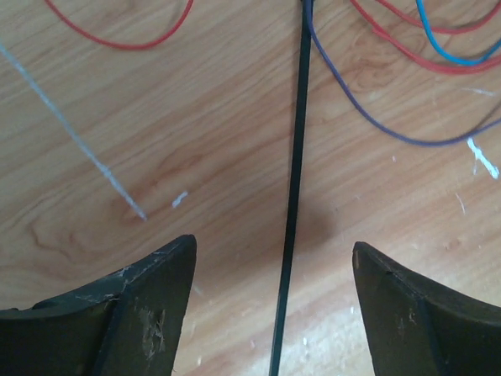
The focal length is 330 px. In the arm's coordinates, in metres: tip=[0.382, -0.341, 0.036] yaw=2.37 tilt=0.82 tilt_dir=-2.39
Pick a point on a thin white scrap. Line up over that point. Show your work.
Thin white scrap: pixel (479, 155)
Where the gripper would land: (271, 240)
Gap right in the image ≈ 0.107 m
Gap up in the image ≈ 0.046 m
Image right, in the arm's axes = (cos(yaw), sin(yaw)) = (cos(2.37), sin(2.37)) = (-0.717, 0.697)
Image up, in the arm's axes = (-sin(yaw), cos(yaw)) = (-0.697, -0.717)
Move = gap right · image right + gap up · image up = 0.107 · (-0.717, 0.697) + 0.046 · (-0.697, -0.717) = (-0.109, 0.042) m
Target = tip + move = (0.382, -0.341) + (-0.109, 0.042) = (0.273, -0.299) m
Distance to move = √((-0.109)² + 0.042²) = 0.117 m
Lined up before the move (within 0.02 m)? 0.117 ≥ 0.02, so no
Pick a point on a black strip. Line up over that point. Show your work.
Black strip: pixel (305, 33)
Where the gripper would land: (271, 240)
Gap right in the image ≈ 0.013 m
Gap up in the image ≈ 0.101 m
Image right, in the arm's axes = (cos(yaw), sin(yaw)) = (cos(2.37), sin(2.37)) = (-0.717, 0.697)
Image up, in the arm's axes = (-sin(yaw), cos(yaw)) = (-0.697, -0.717)
Move = gap right · image right + gap up · image up = 0.013 · (-0.717, 0.697) + 0.101 · (-0.697, -0.717) = (-0.080, -0.063) m
Target = tip + move = (0.382, -0.341) + (-0.080, -0.063) = (0.302, -0.404) m
Distance to move = √((-0.080)² + (-0.063)²) = 0.102 m
Lined up before the move (within 0.02 m)? 0.102 ≥ 0.02, so no
